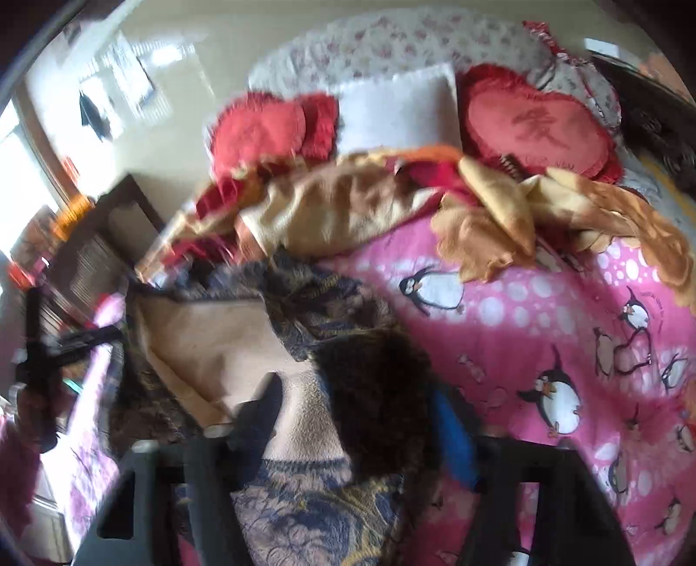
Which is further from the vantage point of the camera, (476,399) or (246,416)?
(476,399)

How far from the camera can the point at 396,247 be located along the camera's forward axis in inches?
9.49

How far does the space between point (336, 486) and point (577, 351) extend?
0.597ft

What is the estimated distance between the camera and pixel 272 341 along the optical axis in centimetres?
21.0

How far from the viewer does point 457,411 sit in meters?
0.088

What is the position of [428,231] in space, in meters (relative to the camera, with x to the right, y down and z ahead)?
(0.073, -0.073, 0.237)

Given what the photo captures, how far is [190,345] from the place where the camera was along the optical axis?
0.226 meters

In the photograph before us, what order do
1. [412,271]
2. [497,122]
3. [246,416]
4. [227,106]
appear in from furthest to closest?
[227,106] → [497,122] → [412,271] → [246,416]

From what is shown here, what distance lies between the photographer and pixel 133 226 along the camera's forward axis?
4.772 feet

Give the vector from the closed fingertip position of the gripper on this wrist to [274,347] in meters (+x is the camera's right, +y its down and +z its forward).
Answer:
(-0.061, -0.006, 0.077)

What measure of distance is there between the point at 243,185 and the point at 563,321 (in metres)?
0.354

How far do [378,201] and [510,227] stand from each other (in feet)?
0.432

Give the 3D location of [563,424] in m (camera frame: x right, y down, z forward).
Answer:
(0.140, 0.076, 0.122)

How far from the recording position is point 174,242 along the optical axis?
0.994 feet

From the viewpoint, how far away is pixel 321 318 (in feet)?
0.669

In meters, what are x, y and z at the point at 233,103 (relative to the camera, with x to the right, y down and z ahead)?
(-0.358, -0.631, 0.586)

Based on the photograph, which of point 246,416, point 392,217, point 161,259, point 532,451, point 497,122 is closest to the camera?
point 532,451

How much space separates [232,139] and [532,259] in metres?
0.738

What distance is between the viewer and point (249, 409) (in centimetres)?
8.7

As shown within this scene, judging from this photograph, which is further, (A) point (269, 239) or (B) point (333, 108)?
(B) point (333, 108)

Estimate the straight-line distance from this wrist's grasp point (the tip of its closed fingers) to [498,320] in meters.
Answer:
0.110

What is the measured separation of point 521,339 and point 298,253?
0.653 feet

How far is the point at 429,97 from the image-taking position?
1.399 feet

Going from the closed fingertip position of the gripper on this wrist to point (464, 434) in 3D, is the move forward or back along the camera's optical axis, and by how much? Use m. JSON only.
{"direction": "back", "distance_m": 0.054}

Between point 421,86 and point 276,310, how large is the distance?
574mm

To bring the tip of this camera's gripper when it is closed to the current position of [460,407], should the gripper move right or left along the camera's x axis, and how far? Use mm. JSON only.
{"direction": "right", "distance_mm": 40}

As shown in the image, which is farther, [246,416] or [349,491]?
[349,491]
